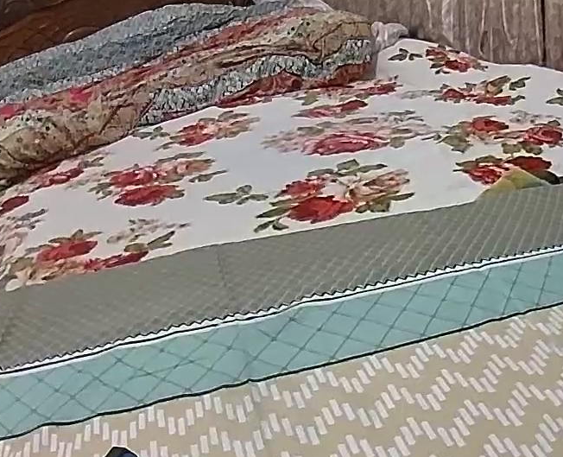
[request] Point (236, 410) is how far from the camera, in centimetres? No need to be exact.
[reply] About 34 centimetres.
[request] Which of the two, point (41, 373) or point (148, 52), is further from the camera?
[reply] Point (148, 52).
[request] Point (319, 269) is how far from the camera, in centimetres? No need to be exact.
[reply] About 51 centimetres.
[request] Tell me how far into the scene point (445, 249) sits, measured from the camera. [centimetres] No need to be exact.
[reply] About 52 centimetres.
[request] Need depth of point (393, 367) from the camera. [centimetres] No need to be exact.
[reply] About 37 centimetres.
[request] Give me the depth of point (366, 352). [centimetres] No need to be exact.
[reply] About 38 centimetres.
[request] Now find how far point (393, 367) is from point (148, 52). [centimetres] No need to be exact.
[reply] About 184 centimetres.
